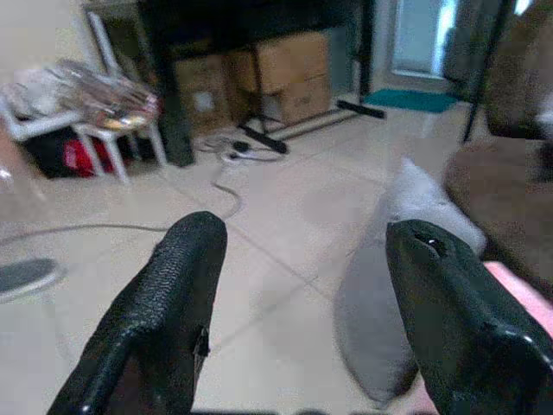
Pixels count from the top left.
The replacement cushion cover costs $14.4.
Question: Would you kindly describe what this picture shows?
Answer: Two dark gripper fingers reach over a pale tiled floor in a room with a grey pillow, a cable, cardboard boxes and a cluttered white stool.

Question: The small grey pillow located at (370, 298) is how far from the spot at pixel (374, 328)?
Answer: Approximately 55 millimetres.

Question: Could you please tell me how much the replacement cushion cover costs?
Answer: $14.4

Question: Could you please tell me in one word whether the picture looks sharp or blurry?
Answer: Blurry

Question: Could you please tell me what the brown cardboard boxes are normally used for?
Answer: Storing or shipping things

